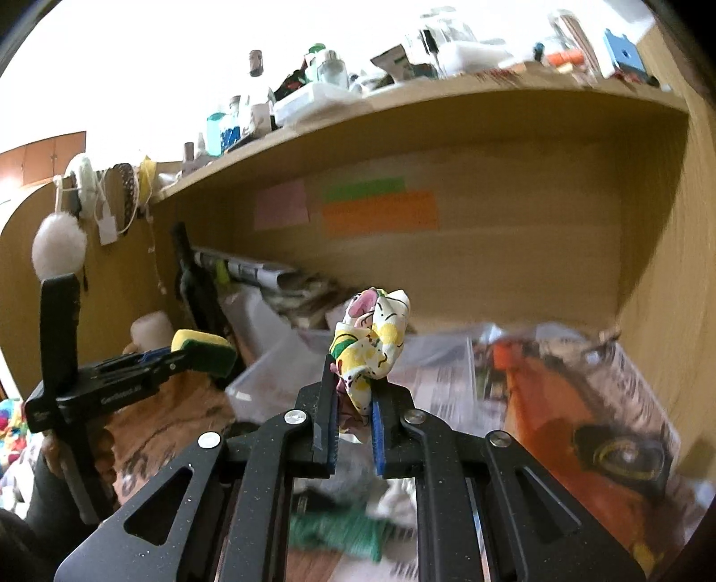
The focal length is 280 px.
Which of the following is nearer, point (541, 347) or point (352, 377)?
point (352, 377)

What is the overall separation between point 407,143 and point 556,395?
388mm

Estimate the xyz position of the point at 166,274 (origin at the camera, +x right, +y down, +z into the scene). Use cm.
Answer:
(-35.9, -4.4, 45.0)

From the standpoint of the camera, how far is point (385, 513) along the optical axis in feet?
0.44

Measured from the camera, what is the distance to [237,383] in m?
0.28

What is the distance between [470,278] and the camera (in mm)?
410

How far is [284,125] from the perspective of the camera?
8.69 inches

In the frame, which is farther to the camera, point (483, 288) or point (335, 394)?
point (483, 288)

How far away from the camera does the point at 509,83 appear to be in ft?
0.43

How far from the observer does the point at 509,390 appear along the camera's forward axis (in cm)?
31.0

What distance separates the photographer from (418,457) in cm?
6.4

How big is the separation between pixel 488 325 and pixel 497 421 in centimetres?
18.7

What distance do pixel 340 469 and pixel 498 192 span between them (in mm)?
397

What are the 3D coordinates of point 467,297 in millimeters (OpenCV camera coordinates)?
(189, 0, 424)

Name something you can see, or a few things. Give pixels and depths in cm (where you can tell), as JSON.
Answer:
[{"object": "crumpled floral cloth", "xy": [371, 345], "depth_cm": 9.7}, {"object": "side wall", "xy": [662, 277]}, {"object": "green cloth", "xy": [340, 532], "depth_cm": 15.4}]

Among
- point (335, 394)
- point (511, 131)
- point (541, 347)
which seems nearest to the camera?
point (335, 394)

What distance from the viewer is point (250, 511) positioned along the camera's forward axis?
4.1cm

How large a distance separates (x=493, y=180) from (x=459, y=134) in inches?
3.72
